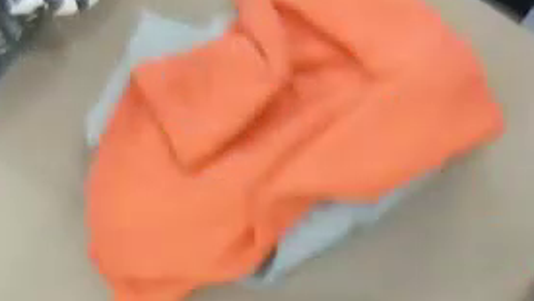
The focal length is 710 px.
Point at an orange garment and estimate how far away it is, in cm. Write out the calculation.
Position in the image: (280, 133)
Opposite edges: (88, 225), (427, 6)
Size in pixels = sqrt((427 - 88)^2 + (225 - 6)^2) = 404 px
Real size ≈ 28.2 cm
Distance from the camera = focal length * real size / size in pixels = 710 * 28.2 / 404 = 49.6 cm
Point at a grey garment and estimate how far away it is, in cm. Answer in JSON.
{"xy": [346, 226], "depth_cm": 48.4}
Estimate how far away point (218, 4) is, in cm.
55.2
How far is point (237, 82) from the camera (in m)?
0.463
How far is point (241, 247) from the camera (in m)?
0.449
